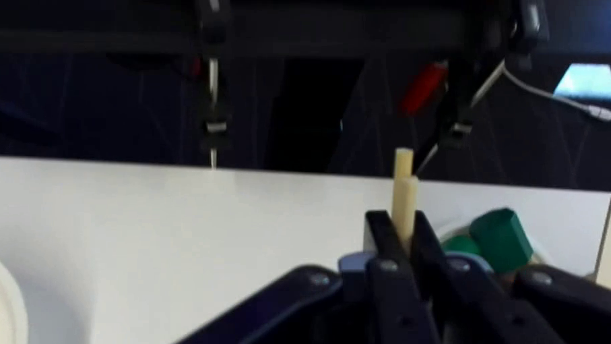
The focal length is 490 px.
front-most of the surface at x=79, y=286, the surface at x=120, y=106	The surface at x=79, y=286.
the surface at x=451, y=160 depth value	1.38 meters.
the surface at x=605, y=123 depth from viewpoint	1.53 meters.
the surface at x=40, y=222 depth from viewpoint	0.39 meters.
camera-nearest of the surface at x=73, y=266 and the surface at x=463, y=158	The surface at x=73, y=266.
distance between the surface at x=605, y=123 and the surface at x=463, y=158	0.51 meters.
est. distance the surface at x=73, y=266 to the surface at x=40, y=222	0.05 meters.
